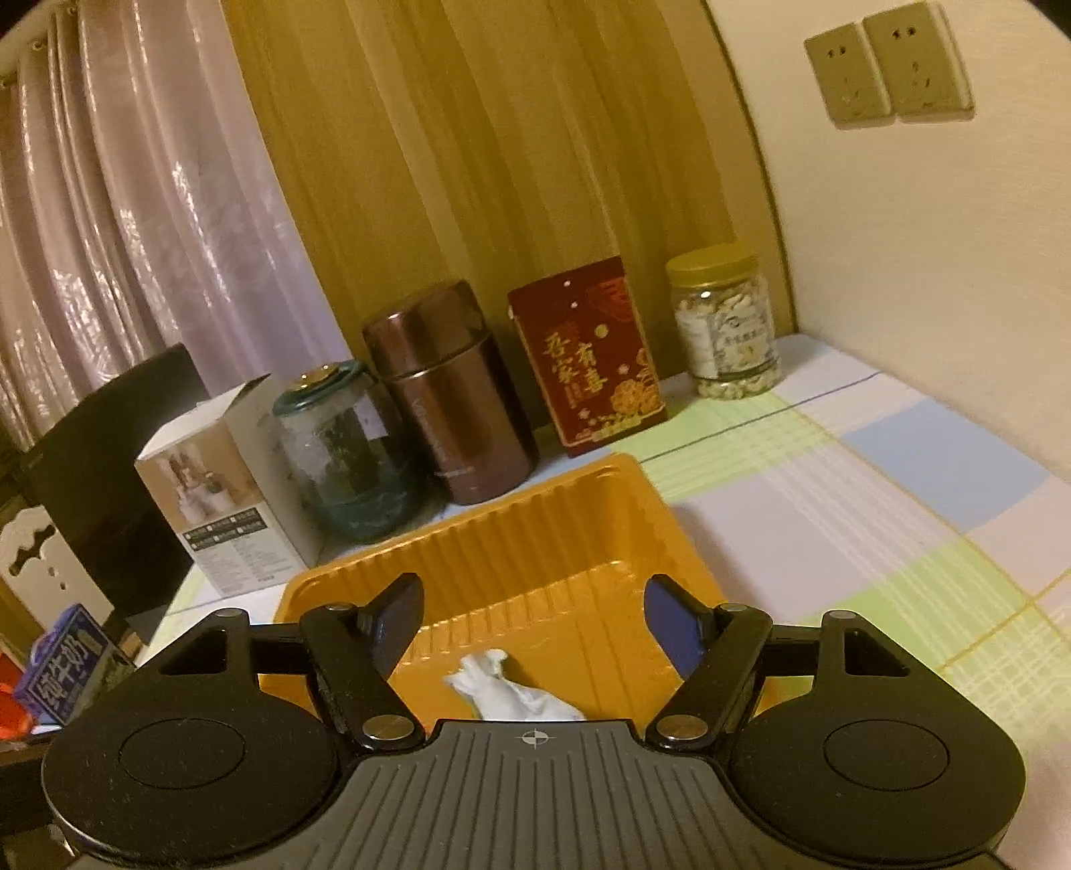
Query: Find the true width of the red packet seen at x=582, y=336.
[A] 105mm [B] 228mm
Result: [A] 105mm
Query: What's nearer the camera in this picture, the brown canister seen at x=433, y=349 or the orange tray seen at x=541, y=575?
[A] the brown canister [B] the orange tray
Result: [B] the orange tray
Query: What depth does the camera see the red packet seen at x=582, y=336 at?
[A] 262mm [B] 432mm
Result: [B] 432mm
